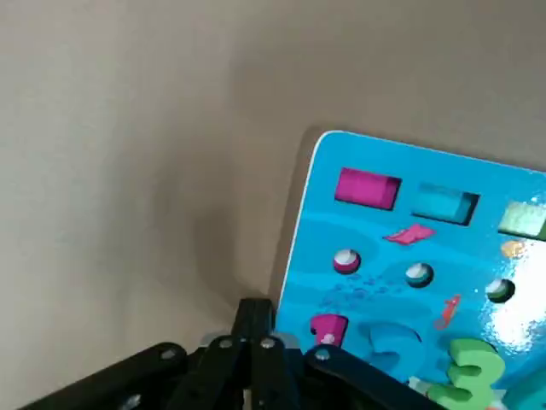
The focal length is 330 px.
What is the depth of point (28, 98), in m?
0.133
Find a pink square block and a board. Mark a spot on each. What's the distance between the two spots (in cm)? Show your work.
Pink square block: at (364, 188), depth ~ 13.4 cm
Board: at (420, 245), depth ~ 13.8 cm
Difference in the image plane ~ 3.4 cm
Depth difference = 13.8 - 13.4 = 0.4 cm
Straight-line distance = sqrt(difference in the image plane**2 + depth difference**2) = sqrt(3.4**2 + 0.4**2) = 3.4 cm
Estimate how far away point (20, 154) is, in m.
0.139
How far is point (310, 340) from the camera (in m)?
0.151
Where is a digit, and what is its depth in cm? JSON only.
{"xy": [479, 366], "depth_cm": 15.0}
